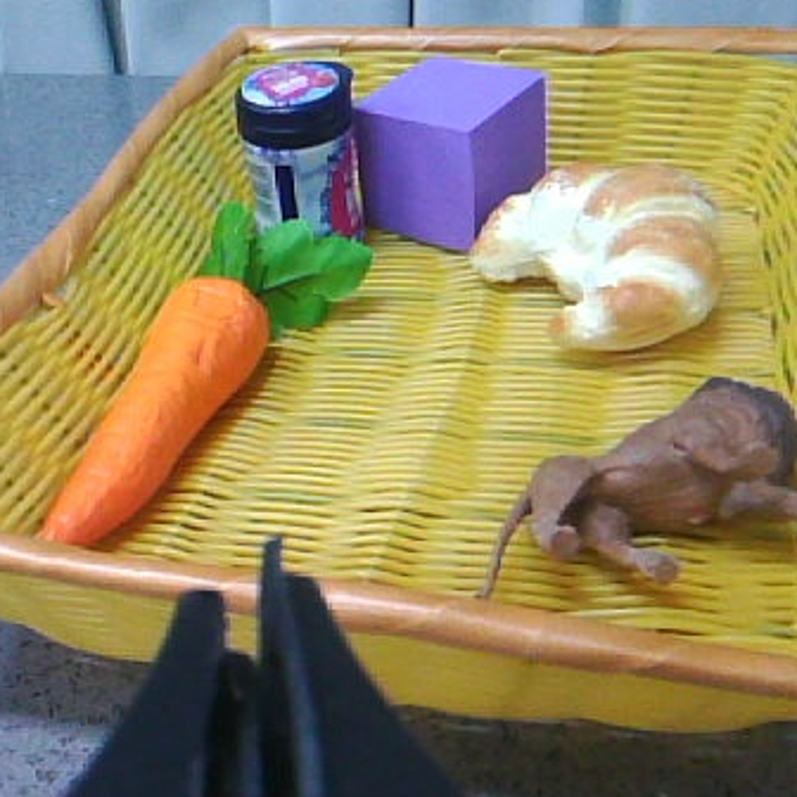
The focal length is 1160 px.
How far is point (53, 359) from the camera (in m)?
0.40
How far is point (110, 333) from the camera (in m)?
0.43
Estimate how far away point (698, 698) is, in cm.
25.3
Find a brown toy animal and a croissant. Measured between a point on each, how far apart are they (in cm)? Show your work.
Brown toy animal: pixel (677, 480), depth ≈ 33.7 cm
Croissant: pixel (606, 250), depth ≈ 43.8 cm
Gap in the image plane ≈ 7.6 cm
Depth gap = 43.8 − 33.7 = 10.1 cm
Distance = √(gap in the image plane² + depth gap²) = √(7.6² + 10.1²) = 12.6 cm
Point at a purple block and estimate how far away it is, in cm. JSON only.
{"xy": [449, 152], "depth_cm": 48.6}
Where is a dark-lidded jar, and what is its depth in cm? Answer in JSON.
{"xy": [302, 145], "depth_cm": 46.9}
